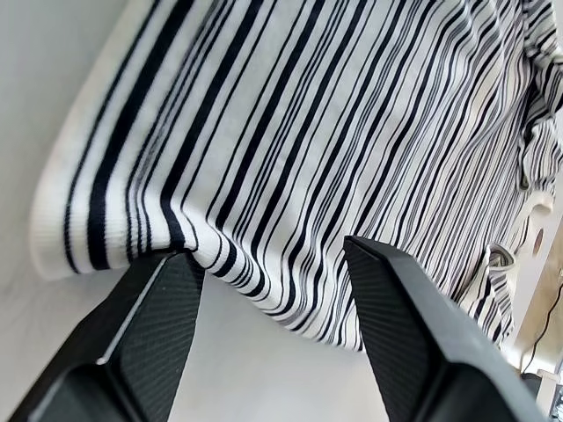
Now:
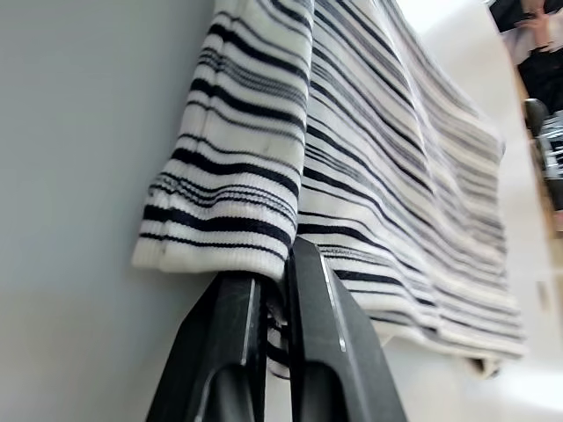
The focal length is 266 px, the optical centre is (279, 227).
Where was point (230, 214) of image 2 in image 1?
moved
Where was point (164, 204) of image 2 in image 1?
moved
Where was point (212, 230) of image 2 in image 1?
moved
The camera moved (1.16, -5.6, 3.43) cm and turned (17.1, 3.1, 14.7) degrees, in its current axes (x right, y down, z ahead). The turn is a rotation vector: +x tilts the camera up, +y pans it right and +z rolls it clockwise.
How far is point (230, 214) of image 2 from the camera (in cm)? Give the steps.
In image 1: it moved, so can't triangulate
Depth by eye ~ 7.5 cm
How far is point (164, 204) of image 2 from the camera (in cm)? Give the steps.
In image 1: it moved, so can't triangulate
Depth by eye ~ 7.4 cm
